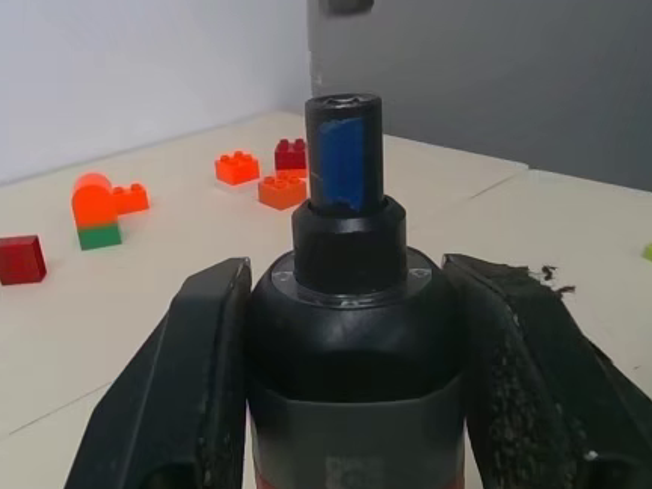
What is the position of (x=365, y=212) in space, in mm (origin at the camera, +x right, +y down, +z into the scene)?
(5, -4, 81)

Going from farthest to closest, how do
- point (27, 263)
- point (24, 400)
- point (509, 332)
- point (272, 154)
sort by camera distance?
1. point (272, 154)
2. point (27, 263)
3. point (24, 400)
4. point (509, 332)

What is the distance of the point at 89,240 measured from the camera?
0.46 metres

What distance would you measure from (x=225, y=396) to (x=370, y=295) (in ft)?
0.08

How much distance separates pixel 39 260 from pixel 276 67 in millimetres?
502

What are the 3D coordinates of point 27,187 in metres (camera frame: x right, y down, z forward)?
(-0.311, -0.059, 0.604)

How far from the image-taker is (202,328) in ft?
0.24

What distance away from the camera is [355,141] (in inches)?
3.08

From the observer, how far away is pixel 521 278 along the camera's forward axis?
0.270 feet

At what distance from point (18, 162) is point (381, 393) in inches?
25.49

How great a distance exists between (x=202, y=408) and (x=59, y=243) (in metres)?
0.46

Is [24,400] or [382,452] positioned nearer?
[382,452]

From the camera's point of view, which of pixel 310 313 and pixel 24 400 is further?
pixel 24 400

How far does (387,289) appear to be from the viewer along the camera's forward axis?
83 mm

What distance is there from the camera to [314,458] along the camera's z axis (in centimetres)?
8.2

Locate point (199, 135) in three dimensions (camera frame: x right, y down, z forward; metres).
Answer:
(-0.162, -0.142, 0.759)

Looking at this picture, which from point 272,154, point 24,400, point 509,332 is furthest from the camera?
point 272,154

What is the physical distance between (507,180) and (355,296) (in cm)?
50.5

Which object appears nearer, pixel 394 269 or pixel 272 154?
pixel 394 269

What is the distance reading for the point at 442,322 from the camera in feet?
0.27

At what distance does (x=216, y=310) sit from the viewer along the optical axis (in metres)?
0.08

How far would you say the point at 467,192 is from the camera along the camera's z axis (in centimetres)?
52.9

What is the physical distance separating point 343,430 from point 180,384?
0.03 metres
